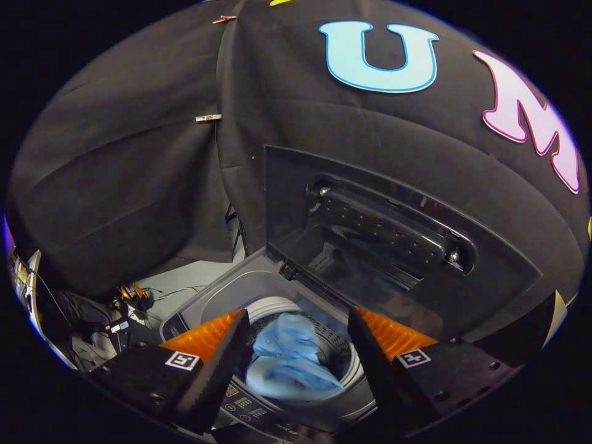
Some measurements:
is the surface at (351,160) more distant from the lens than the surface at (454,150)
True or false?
True.

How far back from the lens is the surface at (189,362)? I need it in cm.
Around 5.8 cm.

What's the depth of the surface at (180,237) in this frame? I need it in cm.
Around 95.8 cm.

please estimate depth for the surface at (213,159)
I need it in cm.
Around 83.2 cm.

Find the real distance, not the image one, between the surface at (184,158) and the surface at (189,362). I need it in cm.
Around 88.8 cm.

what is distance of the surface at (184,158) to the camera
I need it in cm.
Around 73.3 cm.

